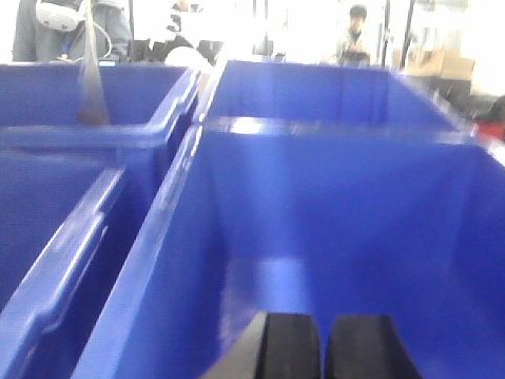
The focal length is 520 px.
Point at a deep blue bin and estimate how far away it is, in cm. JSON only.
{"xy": [290, 92], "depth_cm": 102.1}
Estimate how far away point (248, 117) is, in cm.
103.1
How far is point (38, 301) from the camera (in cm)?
28.1
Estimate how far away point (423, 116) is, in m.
0.81
